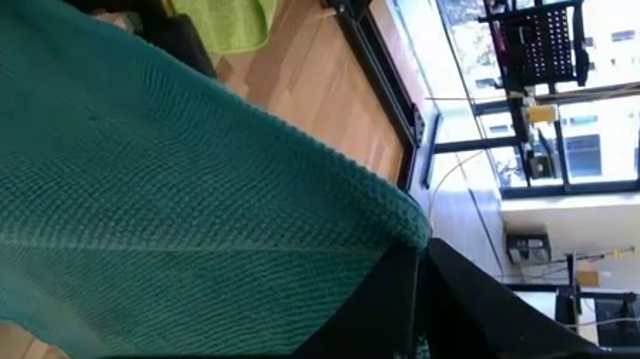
Operator: What's the depth to the spot at pixel (528, 66)? Round it. Reply in plain English.
Robot: The spot at pixel (528, 66) sits 7 ft from the camera.
Operator: How far are the spot at pixel (579, 60) and the spot at pixel (536, 318) from each other? Round it. Reply in plain English.
Robot: The vector from the spot at pixel (579, 60) to the spot at pixel (536, 318) has a length of 8 ft.
Operator: How far do you reckon the spot at pixel (475, 167) is from the spot at pixel (314, 37)? Round it. Reply in plain English.
Robot: Straight-line distance, the spot at pixel (475, 167) to the spot at pixel (314, 37): 13 ft.
Operator: Work out which of the spot at pixel (590, 114) and the spot at pixel (314, 37) is closer to the camera. Reply in plain English.
Robot: Of the spot at pixel (590, 114) and the spot at pixel (314, 37), nearest the camera position is the spot at pixel (314, 37).
Operator: Let me check the distance from the spot at pixel (518, 120) to the spot at pixel (590, 114). Round it. Reply in plain English.
Robot: The vector from the spot at pixel (518, 120) to the spot at pixel (590, 114) has a length of 5 ft.
Operator: What is the distance between the camera and the spot at pixel (475, 167)? Round it. Reply in plain English.
Robot: From the lens, the spot at pixel (475, 167) is about 14 ft away.
Operator: Depth estimate for the spot at pixel (518, 120), please. Round it. Reply in plain English.
Robot: The z-distance from the camera to the spot at pixel (518, 120) is 9 ft.
